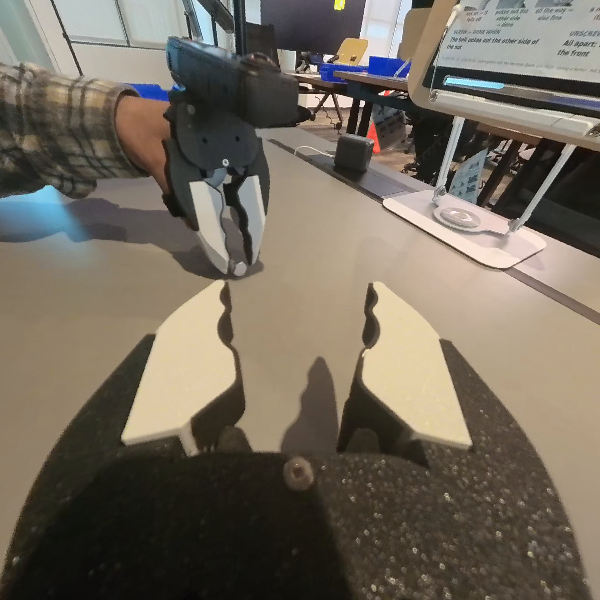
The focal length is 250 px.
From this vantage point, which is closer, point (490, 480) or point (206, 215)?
point (490, 480)

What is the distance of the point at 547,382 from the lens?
0.221m

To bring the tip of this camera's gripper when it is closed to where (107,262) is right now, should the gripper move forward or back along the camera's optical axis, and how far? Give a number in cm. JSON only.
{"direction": "forward", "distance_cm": 14.2}

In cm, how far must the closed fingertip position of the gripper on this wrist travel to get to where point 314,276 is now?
15.7

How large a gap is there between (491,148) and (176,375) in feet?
6.666

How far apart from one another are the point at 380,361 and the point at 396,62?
269.3cm

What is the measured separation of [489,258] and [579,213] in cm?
76.6

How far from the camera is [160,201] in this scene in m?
0.399

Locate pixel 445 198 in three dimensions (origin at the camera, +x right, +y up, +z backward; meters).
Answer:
(0.283, 0.197, -0.490)

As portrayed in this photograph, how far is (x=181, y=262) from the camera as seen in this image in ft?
0.969

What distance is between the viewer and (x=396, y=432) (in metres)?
0.064

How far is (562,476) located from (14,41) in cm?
513.8

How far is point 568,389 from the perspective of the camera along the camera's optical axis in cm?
21.8

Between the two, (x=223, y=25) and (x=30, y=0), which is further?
(x=30, y=0)

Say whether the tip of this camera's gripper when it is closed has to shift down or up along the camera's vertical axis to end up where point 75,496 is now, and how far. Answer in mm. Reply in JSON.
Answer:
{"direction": "down", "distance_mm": 47}

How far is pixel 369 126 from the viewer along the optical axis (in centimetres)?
362.4

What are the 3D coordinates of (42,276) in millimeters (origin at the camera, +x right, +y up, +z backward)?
(-266, 24, -261)

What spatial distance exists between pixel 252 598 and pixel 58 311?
293 mm

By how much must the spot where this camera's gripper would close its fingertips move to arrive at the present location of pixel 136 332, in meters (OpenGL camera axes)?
(-0.145, -0.038, -0.079)

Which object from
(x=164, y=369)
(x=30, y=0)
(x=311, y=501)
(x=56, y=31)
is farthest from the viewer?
(x=56, y=31)

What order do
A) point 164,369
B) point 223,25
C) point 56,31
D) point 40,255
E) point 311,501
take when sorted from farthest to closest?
point 56,31, point 223,25, point 40,255, point 164,369, point 311,501

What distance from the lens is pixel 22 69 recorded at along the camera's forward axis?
213 mm

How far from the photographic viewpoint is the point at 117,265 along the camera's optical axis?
0.283 meters

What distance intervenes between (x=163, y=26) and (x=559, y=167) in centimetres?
542.7

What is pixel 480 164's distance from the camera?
1.365 metres

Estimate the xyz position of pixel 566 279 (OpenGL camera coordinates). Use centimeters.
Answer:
(35.7, 2.8, -33.7)

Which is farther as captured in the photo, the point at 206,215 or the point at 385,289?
the point at 206,215
